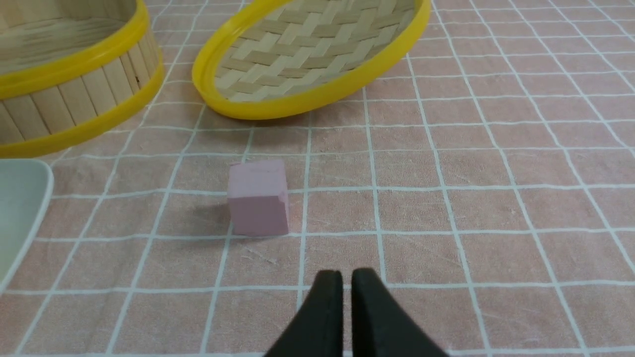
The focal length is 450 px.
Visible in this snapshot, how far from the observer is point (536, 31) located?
504 mm

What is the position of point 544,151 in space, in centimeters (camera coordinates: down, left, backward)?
(-2.7, -16.5, -34.4)

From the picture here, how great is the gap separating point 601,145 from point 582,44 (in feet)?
0.604

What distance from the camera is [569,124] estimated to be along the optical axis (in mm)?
370

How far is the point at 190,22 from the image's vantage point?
21.69 inches

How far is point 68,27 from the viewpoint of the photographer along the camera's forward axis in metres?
0.484

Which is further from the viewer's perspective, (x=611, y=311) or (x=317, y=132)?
(x=317, y=132)

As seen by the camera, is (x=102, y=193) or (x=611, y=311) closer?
(x=611, y=311)

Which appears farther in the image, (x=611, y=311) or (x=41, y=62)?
(x=41, y=62)

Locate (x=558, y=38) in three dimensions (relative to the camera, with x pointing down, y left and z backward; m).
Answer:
(-0.160, -0.250, -0.490)

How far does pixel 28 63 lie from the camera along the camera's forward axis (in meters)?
0.426

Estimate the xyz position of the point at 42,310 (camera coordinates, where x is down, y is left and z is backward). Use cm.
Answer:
(7.0, 16.1, -25.5)

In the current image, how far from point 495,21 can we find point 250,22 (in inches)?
11.12

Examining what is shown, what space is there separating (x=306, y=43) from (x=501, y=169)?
0.735 ft

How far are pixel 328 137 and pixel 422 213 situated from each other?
10.8cm

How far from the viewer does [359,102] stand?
0.403 meters

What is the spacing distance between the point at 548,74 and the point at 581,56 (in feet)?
0.190

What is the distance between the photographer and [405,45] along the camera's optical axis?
34.4 centimetres

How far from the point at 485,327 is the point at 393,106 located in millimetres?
218

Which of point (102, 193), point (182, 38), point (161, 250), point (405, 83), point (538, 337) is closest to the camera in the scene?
point (538, 337)

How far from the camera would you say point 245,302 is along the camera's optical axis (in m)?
0.254

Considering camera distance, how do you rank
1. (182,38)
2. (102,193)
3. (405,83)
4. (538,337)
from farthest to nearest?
(182,38)
(405,83)
(102,193)
(538,337)

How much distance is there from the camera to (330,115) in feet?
1.279
